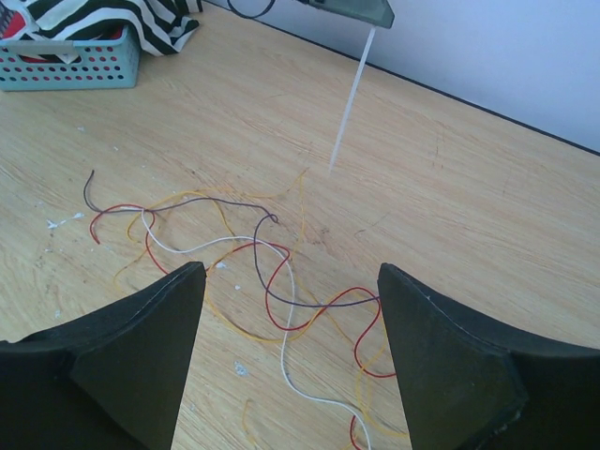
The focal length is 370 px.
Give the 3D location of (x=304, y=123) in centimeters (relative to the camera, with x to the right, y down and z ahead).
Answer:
(0.3, -15.6, 55.2)

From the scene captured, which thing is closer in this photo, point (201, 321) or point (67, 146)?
point (201, 321)

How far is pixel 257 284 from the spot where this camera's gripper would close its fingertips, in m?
0.262

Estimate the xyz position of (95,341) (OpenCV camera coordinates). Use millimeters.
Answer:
(-41, 23, 72)

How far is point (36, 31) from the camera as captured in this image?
529 millimetres

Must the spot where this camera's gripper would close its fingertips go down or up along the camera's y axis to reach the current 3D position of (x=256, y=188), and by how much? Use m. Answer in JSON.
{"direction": "up", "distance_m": 0.068}

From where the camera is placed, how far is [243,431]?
0.324 metres

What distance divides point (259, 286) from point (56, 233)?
243 millimetres

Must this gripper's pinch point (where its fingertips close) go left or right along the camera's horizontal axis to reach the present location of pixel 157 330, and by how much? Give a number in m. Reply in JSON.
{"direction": "left", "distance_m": 0.034}

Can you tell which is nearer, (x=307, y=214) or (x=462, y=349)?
(x=462, y=349)

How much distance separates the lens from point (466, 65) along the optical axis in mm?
605

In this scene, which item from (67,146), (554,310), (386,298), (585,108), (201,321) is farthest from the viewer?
(585,108)

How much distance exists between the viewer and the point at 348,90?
1.976 ft

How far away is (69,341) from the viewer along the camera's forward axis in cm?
7.0

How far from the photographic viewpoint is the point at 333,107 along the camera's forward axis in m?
0.577

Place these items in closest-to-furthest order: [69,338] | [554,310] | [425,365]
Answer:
1. [69,338]
2. [425,365]
3. [554,310]

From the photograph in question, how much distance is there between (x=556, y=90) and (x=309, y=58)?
39.8 cm

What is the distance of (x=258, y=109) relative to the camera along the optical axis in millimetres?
563

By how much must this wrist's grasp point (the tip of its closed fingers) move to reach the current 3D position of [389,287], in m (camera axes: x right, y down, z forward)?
(0.038, 0.004, -0.014)

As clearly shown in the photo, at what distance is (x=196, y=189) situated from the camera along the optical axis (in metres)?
0.469

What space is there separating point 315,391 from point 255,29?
63.7 cm

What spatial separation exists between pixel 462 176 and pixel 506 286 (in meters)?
0.166

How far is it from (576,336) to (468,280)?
0.123 m

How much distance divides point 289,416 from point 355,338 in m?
0.099

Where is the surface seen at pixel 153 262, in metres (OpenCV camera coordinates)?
(-0.166, 0.040, 0.408)

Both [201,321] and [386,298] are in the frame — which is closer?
[386,298]

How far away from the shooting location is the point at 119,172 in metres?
0.476
